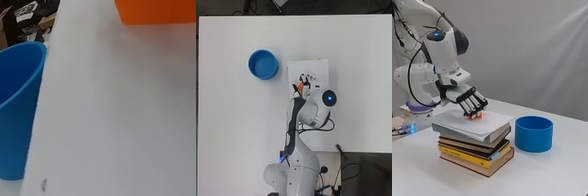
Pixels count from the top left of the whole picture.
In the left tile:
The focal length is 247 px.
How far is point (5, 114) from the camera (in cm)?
26.1
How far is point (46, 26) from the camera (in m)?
1.125
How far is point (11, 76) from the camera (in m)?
0.399
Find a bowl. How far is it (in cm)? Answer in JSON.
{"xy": [15, 110], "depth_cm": 26.7}
